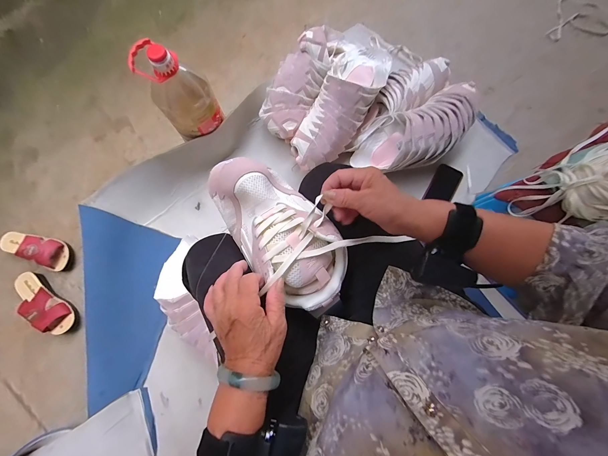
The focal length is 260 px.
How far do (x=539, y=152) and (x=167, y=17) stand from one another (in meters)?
1.538

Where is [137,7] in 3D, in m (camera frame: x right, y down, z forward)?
(-0.708, -0.942, 1.119)

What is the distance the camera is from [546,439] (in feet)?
0.514

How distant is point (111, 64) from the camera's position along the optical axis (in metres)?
1.012

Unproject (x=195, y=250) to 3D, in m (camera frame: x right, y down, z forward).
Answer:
(-0.161, 0.033, 0.389)

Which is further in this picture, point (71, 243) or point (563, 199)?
point (71, 243)

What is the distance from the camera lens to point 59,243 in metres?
0.820

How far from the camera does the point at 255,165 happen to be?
0.355 metres

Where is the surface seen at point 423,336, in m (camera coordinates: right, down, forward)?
(0.108, 0.097, 0.236)

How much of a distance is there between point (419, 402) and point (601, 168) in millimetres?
605

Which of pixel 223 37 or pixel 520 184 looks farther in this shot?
pixel 223 37

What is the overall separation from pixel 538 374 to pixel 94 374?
93.2cm

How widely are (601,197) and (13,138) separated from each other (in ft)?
5.553

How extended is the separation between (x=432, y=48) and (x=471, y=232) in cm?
103.1

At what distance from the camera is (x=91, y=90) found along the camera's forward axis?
3.217 feet

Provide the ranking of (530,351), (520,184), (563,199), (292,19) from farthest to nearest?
(292,19) → (520,184) → (563,199) → (530,351)

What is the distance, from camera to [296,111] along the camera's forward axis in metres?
0.829

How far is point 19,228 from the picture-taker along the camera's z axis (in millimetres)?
861

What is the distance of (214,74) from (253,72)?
15.8cm

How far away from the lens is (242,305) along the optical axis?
27.8 centimetres

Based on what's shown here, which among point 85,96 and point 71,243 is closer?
point 71,243

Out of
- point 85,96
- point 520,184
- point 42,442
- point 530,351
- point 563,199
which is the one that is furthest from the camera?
point 85,96

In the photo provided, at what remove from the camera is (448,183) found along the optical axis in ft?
2.796
